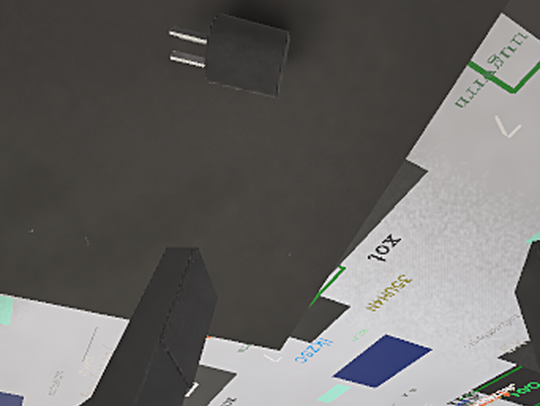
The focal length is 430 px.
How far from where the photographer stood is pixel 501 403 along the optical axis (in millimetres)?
513

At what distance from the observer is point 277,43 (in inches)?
8.11

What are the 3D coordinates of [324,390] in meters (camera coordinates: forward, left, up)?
(0.536, -0.073, -0.227)

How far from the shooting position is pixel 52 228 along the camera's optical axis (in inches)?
14.72

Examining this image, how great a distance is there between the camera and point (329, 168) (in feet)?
0.940

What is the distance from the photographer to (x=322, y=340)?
0.451 metres

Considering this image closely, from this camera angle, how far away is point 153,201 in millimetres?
336

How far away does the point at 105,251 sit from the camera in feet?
1.268

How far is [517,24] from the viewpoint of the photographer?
0.656ft

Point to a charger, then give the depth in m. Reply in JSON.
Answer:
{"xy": [239, 54], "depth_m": 0.206}
